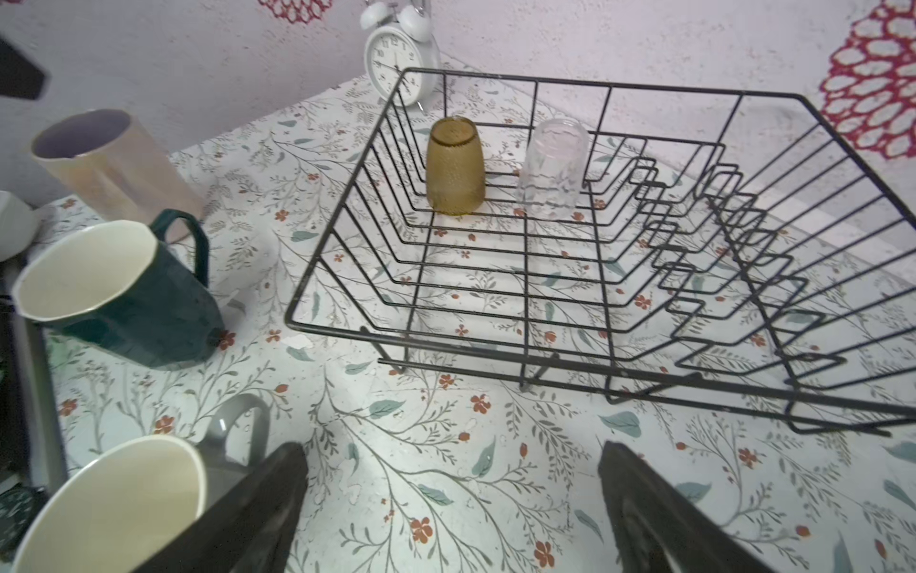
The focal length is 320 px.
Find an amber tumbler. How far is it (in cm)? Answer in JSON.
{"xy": [456, 177], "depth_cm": 34.6}
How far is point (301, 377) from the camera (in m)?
0.298
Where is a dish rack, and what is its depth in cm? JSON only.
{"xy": [717, 287], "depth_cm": 35.0}
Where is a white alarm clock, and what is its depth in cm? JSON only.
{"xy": [402, 46], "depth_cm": 48.0}
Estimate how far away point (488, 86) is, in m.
0.600
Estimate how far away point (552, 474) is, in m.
0.254
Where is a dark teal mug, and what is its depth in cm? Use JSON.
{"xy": [116, 311], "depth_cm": 21.8}
